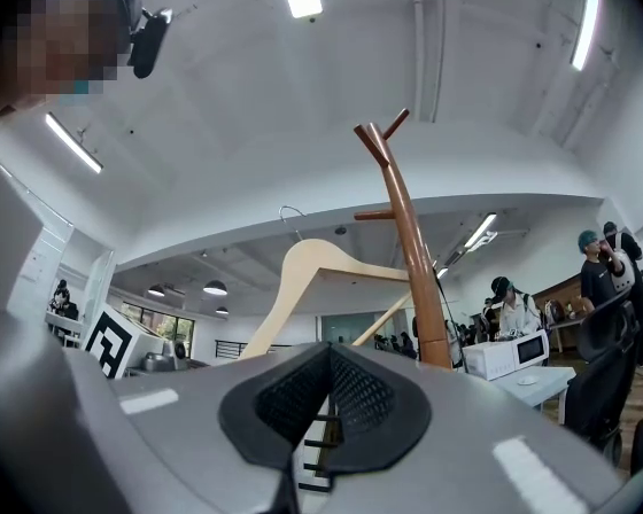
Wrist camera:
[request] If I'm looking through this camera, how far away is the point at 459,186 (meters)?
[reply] 1.10
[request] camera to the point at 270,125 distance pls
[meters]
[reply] 1.75
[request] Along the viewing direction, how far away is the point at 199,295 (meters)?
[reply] 5.34
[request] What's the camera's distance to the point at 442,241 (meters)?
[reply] 3.59
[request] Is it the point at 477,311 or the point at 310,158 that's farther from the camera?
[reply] point at 477,311
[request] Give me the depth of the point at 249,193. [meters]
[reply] 1.72
